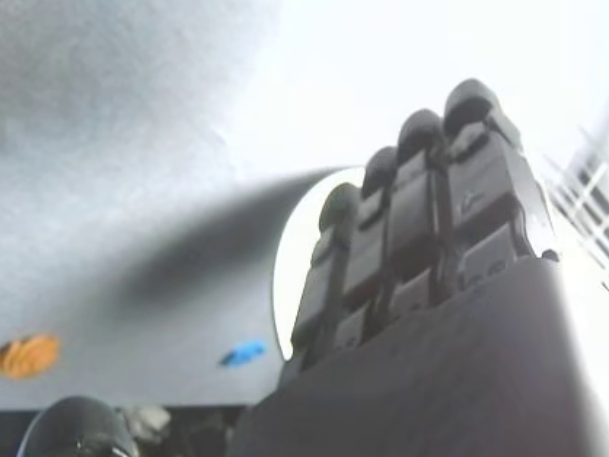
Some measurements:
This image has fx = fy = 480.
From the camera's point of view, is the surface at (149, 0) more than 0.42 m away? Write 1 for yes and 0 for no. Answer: 0
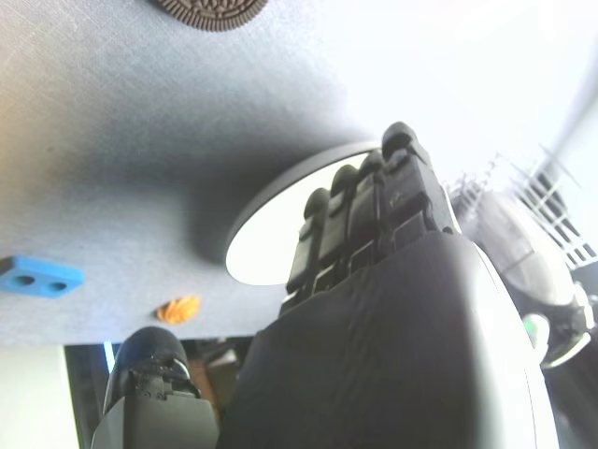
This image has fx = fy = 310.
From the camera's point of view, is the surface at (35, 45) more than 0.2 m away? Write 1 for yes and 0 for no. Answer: 0
